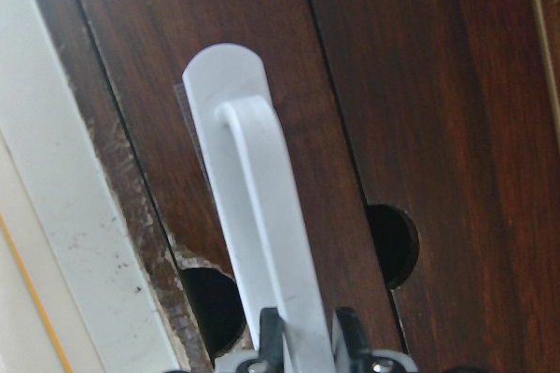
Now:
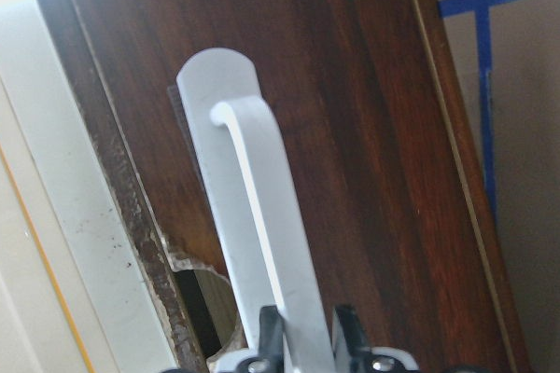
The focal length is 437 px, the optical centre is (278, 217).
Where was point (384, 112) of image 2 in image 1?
[474, 90]
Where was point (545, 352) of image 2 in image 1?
out of view
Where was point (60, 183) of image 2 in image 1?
[46, 183]
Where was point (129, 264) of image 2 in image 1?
[138, 288]
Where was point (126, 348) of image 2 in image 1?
out of view
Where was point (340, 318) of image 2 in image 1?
on the gripper
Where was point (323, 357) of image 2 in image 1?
moved
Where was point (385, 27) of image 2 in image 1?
out of view
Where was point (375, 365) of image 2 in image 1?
on the gripper
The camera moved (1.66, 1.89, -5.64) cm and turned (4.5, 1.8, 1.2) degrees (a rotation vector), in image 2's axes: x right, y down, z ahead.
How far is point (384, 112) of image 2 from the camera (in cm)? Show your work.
Same point in image 1: (474, 90)
Lens distortion: small
With the camera's turn undone = (474, 90) rotated by (-4.5, -1.8, -1.2) degrees = (452, 124)
Shift in x = 452 - 384 = 68 px
Pixels from centre = 452 - 278 = 174 px
Depth = (focal length * move right - pixels from centre * move ahead) / shift = (437 * 1.66 - 174 * (-5.64)) / 68 = (725.42 - (-981.36)) / 68 = 1706.78 / 68 = 25.1 cm
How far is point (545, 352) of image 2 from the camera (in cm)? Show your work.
Same point in image 1: out of view, so can't triangulate
Depth ≈ 26.8 cm
